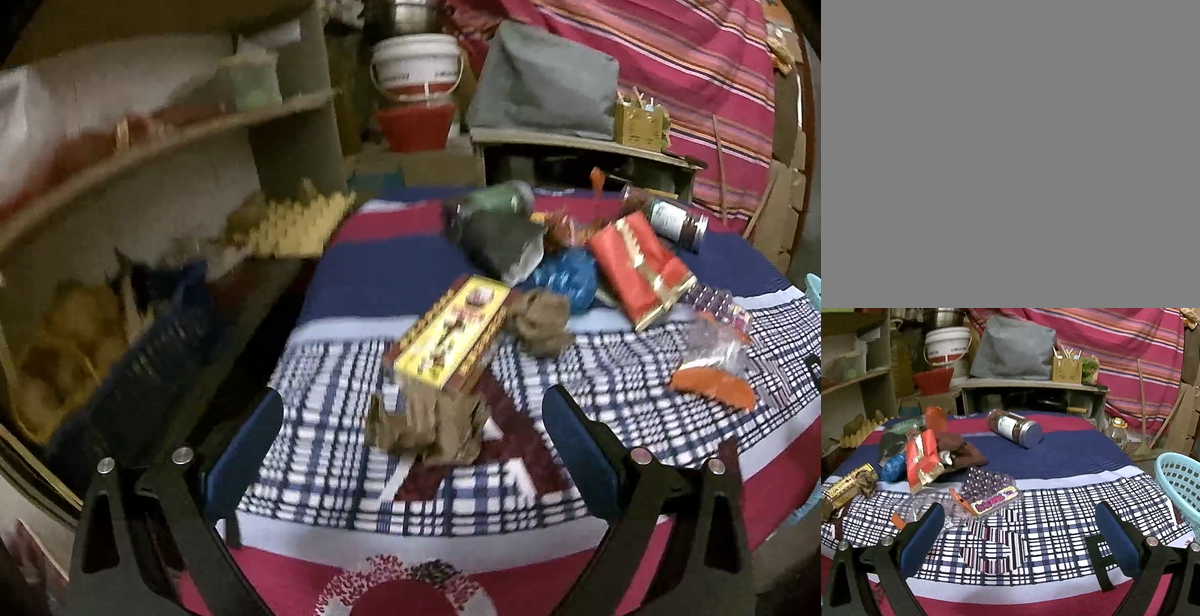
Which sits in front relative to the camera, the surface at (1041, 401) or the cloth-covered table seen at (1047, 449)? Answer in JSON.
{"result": "cloth-covered table seen at (1047, 449)"}
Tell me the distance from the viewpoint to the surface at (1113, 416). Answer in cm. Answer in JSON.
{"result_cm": 122.6}
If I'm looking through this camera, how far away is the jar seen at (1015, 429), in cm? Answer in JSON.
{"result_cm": 37.5}
